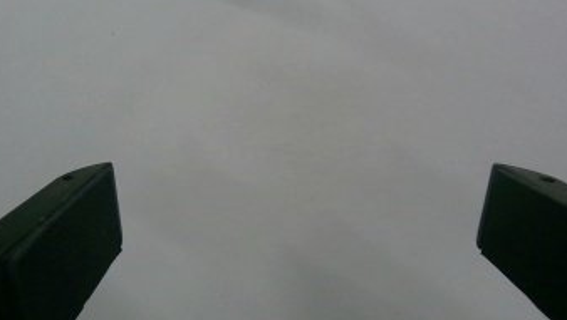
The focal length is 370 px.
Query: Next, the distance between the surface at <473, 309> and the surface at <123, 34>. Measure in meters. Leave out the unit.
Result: 0.244
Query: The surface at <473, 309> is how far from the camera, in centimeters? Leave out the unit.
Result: 16.0
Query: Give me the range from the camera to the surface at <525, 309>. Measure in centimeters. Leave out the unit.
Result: 16.0
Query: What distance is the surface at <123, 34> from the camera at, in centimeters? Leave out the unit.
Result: 22.8
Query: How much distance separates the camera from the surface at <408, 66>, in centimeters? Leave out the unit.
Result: 21.4
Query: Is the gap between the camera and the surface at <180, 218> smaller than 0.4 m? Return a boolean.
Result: true
